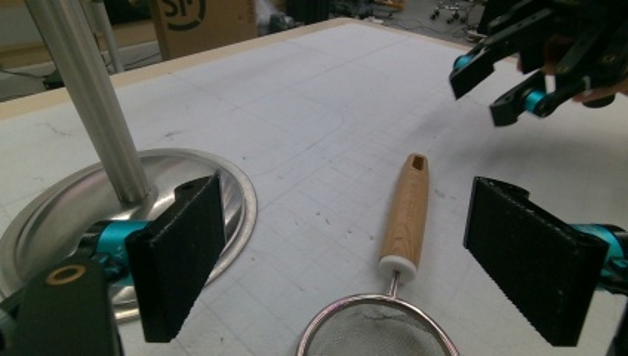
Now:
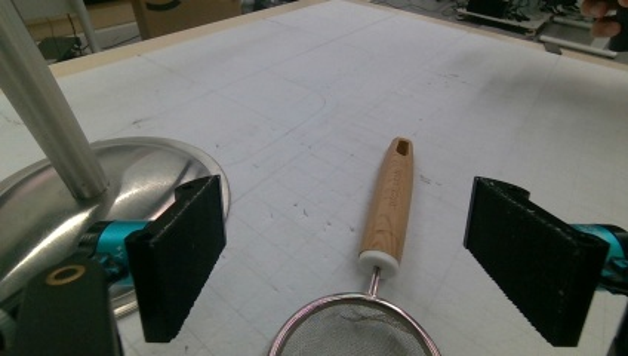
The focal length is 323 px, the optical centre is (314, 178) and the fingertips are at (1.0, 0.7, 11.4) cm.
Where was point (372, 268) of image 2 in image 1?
[392, 272]
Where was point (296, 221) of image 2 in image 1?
[319, 229]
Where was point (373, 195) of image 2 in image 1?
[391, 206]
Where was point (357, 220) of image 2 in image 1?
[376, 229]
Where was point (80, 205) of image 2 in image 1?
[124, 208]
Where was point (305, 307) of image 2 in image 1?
[330, 306]
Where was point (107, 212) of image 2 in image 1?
[146, 215]
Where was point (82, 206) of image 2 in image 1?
[124, 209]
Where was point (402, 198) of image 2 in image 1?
[418, 209]
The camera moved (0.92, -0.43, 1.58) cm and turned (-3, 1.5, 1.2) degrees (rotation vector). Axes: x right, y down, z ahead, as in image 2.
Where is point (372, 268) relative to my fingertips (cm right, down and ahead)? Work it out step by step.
Same point in image 1: (392, 272)
Lens distortion: small
With the camera's turn undone = (392, 272) rotated by (3, -1.5, -1.2) degrees = (384, 252)
Parallax in y = 252 − 268 = -16 px
Pixels from centre = 252 − 178 = 74 px
Depth = (focal length × move down − pixels from centre × move ahead) ÷ parallax = (323 × (-0.43) − 74 × 1.58) ÷ (-16) = (-138.89 − 116.92) ÷ (-16) = -255.81 ÷ (-16) = 16.0 cm
Right of the camera = (x − centre x) × depth ÷ focal length = (372 − 314) × 16.0 ÷ 323 = 2.9 cm
Down from the camera = (y − centre y) × depth ÷ focal length = (268 − 178) × 16.0 ÷ 323 = 4.5 cm
From the fingertips = (right, down, depth) − fingertips = (2.9, 4.5, 16.0) − (1.0, 0.7, 11.4) = (1.9, 3.8, 4.6) cm
If I closed now, would that point be between the fingertips? no
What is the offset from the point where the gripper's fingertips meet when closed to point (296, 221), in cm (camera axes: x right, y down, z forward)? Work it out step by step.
Same point in image 1: (319, 229)
Lens distortion: small
With the camera's turn undone = (319, 229) rotated by (3, -1.5, -1.2) degrees = (311, 212)
Parallax in x = 311 − 296 = 15 px
Pixels from centre = 311 − 314 = -3 px
Depth = (focal length × move right − pixels from centre × move ahead) ÷ parallax = (323 × 0.92 − (-3) × 1.58) ÷ 15 = (297.16 − (-4.74)) ÷ 15 = 301.9 ÷ 15 = 20.1 cm
Right of the camera = (x − centre x) × depth ÷ focal length = (296 − 314) × 20.1 ÷ 323 = -1.1 cm
Down from the camera = (y − centre y) × depth ÷ focal length = (221 − 178) × 20.1 ÷ 323 = 2.7 cm
From the fingertips = (right, down, depth) − fingertips = (-1.1, 2.7, 20.1) − (1.0, 0.7, 11.4) = (-2.1, 2.0, 8.7) cm
If I closed now, would that point be between the fingertips? no
